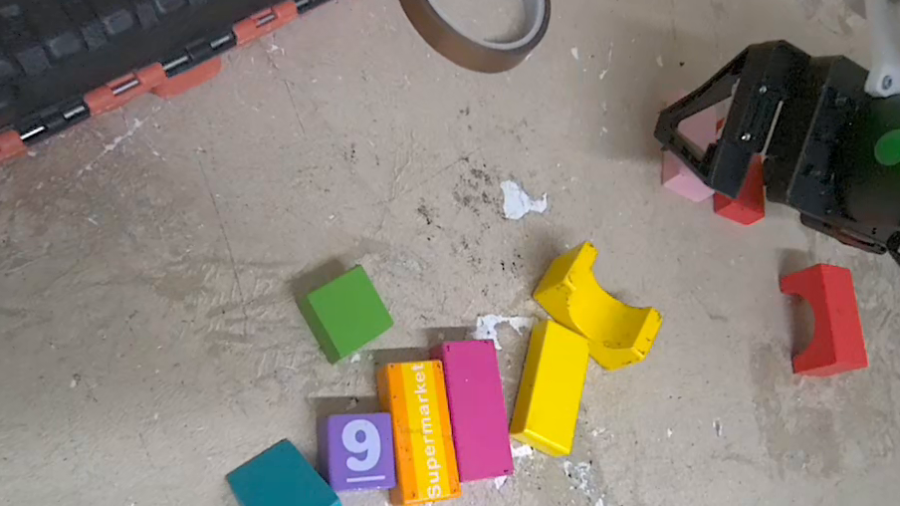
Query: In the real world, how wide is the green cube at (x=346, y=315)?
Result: 3.3cm
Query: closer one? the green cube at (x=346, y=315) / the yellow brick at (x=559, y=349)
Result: the green cube
